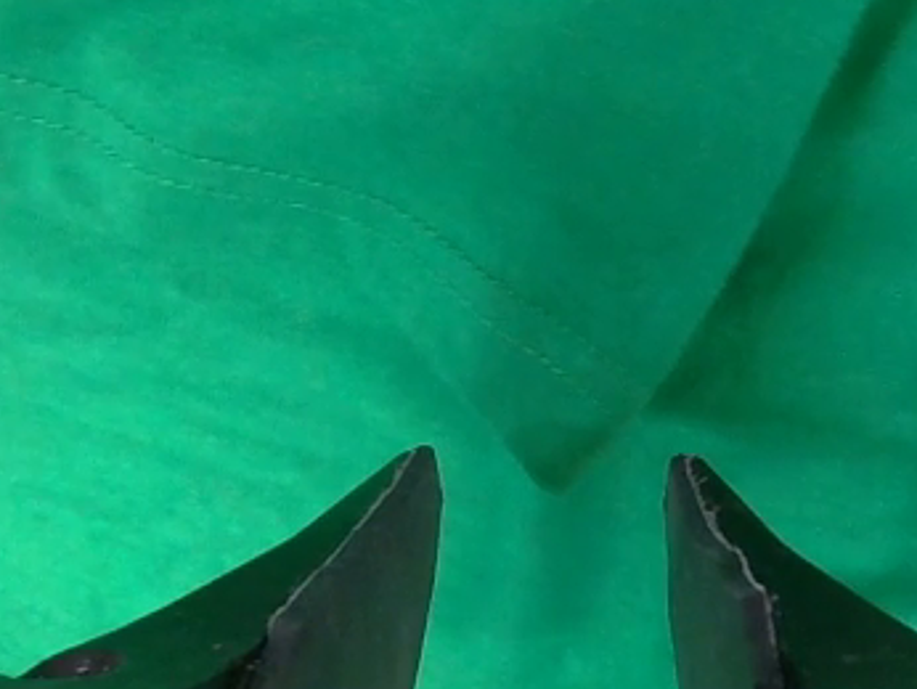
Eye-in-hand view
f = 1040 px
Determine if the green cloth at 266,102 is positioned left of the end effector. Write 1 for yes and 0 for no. 1
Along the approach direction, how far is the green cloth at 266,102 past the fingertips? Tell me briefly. Around 4.8 cm forward.
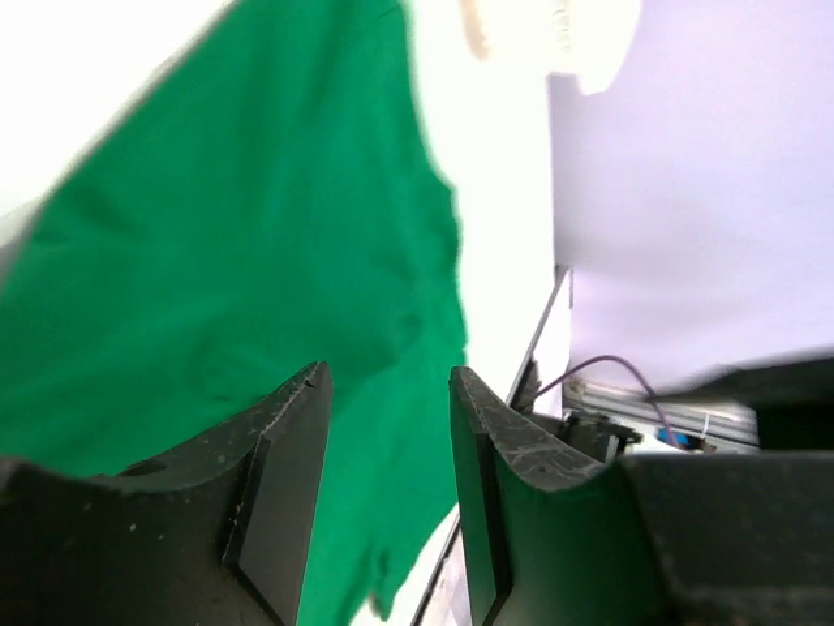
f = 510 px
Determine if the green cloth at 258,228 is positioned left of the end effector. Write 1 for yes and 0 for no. 1
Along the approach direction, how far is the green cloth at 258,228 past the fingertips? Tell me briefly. Around 8.2 cm forward.
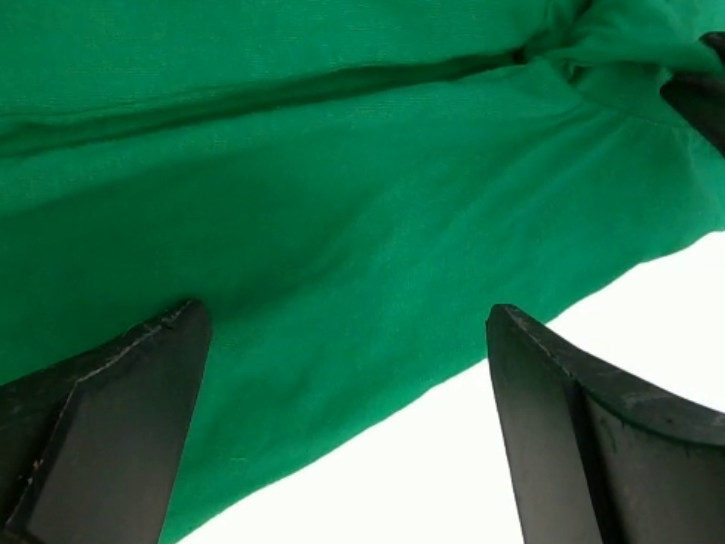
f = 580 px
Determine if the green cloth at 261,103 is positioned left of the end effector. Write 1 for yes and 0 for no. 1
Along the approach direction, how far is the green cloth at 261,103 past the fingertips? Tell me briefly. Around 3.3 cm forward.
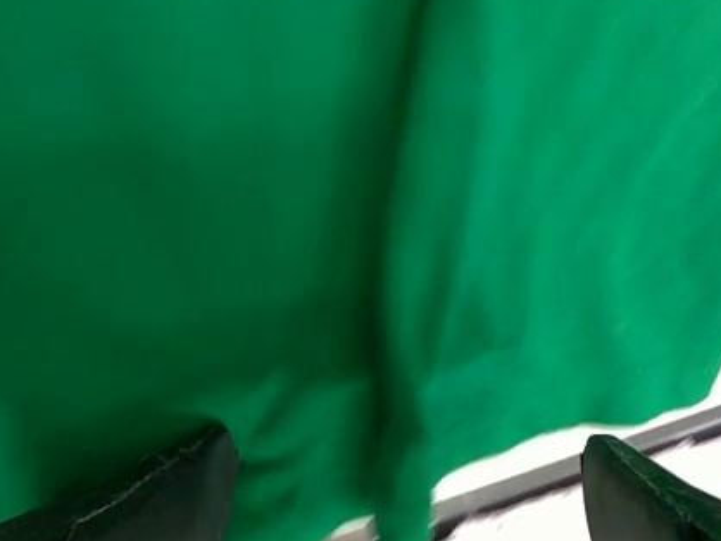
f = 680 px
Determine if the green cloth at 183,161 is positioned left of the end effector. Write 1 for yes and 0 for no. 1
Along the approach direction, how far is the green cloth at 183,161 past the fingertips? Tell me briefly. Around 0.7 cm forward.
